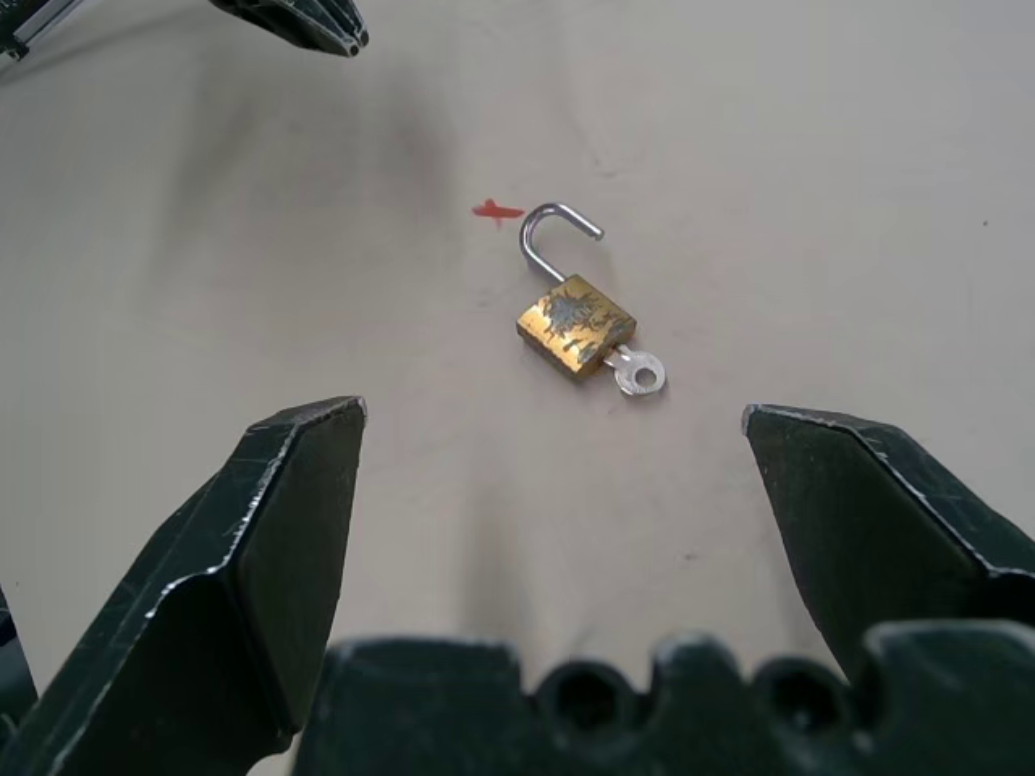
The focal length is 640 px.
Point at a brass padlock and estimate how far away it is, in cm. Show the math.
Position in the image: (576, 327)
Edge pixels: (519, 334), (604, 296)
Apparent span = sqrt((604 - 519)**2 + (334 - 296)**2) = 93 px
Actual span ~ 2.6 cm
Distance from the camera = focal length * actual span / apparent span = 640 * 2.6 / 93 = 17.9 cm
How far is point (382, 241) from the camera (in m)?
0.203
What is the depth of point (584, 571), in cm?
15.0
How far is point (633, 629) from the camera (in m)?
0.142
